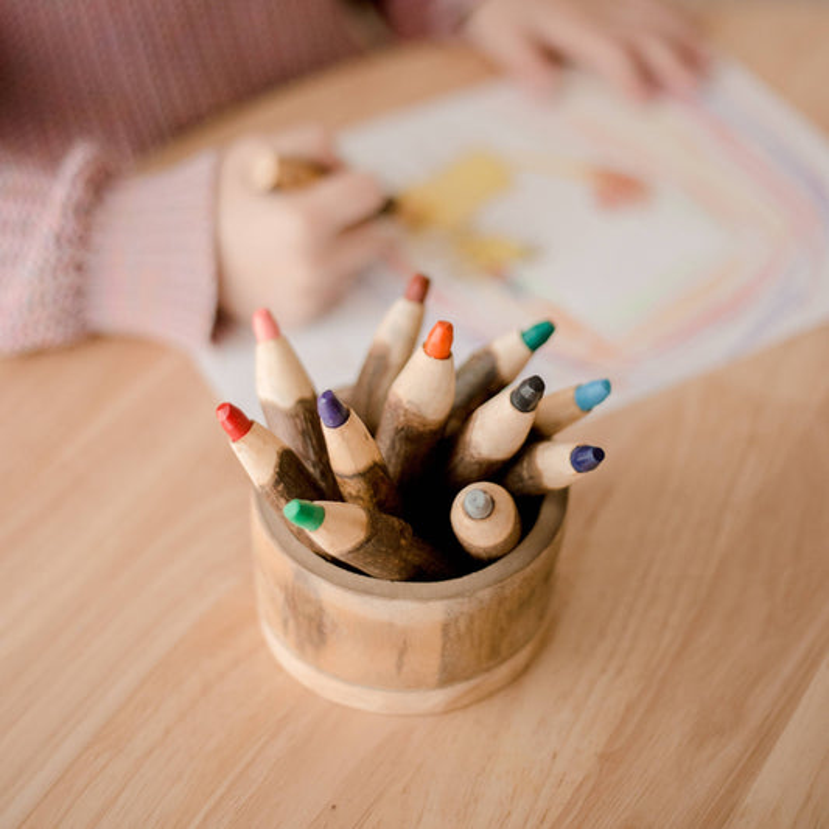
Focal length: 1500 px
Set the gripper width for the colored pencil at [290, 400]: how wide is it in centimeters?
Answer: 1.5 cm.
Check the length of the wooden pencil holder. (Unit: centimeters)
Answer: 7.3 cm.
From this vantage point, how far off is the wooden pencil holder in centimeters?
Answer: 37.4 cm.
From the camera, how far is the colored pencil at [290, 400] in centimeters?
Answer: 39.1 cm.
